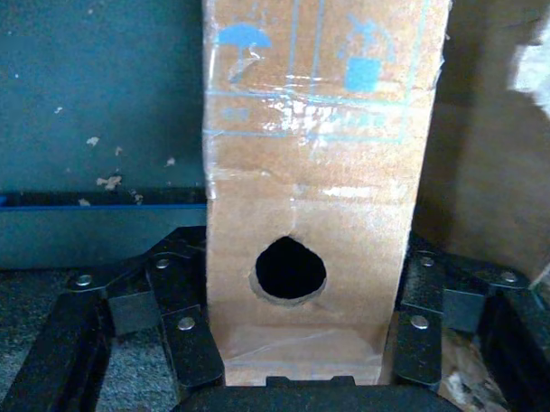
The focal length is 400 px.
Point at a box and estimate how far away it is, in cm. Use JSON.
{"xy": [323, 46], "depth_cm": 8.8}
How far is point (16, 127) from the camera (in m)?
0.23
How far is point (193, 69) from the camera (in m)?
0.24
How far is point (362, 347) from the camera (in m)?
0.11
